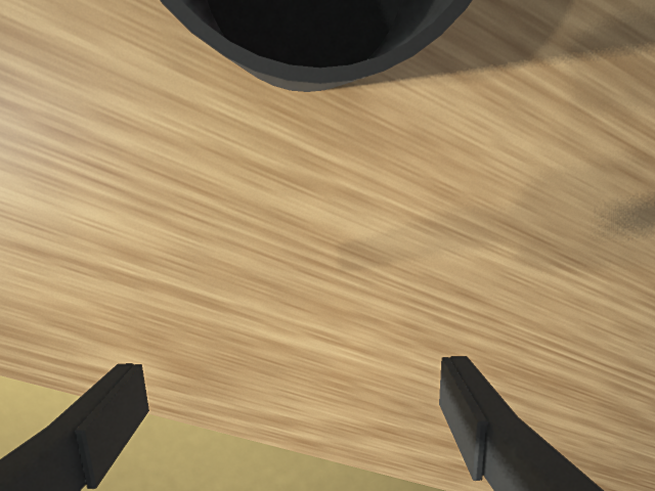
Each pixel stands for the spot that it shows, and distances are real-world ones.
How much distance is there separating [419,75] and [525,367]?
0.165 m

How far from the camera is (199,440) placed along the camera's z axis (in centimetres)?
139.6

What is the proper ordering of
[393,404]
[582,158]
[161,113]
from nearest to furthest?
[161,113], [582,158], [393,404]

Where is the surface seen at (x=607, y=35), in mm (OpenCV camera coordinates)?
(113, -85, 154)

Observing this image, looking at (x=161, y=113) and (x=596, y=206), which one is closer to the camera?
(x=161, y=113)

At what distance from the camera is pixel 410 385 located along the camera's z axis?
0.684 ft

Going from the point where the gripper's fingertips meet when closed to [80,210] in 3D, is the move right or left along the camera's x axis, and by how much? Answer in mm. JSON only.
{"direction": "left", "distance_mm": 95}

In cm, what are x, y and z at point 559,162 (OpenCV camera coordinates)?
(10.4, -3.7, 17.1)

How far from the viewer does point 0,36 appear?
136mm

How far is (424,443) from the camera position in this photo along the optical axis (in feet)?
0.737

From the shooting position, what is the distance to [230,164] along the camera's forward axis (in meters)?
0.159

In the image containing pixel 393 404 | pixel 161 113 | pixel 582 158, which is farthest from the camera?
pixel 393 404

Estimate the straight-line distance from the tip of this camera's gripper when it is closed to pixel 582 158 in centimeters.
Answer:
16.2

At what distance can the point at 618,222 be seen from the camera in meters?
0.184

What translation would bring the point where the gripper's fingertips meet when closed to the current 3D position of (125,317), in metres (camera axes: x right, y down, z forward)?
(-0.086, -0.002, 0.081)

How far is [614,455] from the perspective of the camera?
0.796ft

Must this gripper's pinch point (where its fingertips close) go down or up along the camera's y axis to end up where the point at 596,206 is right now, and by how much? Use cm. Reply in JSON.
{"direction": "up", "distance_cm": 5.4}

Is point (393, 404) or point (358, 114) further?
point (393, 404)

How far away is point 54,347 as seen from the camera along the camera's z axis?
0.182m

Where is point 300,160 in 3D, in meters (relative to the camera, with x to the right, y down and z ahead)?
(-0.011, -0.036, 0.161)

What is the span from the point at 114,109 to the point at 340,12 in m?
0.094

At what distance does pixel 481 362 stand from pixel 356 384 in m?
0.069

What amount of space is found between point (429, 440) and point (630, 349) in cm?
12.4

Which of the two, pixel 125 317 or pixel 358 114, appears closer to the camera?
pixel 358 114

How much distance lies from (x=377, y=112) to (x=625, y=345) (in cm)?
19.0

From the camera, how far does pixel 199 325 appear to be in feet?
0.605

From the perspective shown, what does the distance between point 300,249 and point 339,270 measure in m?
0.021
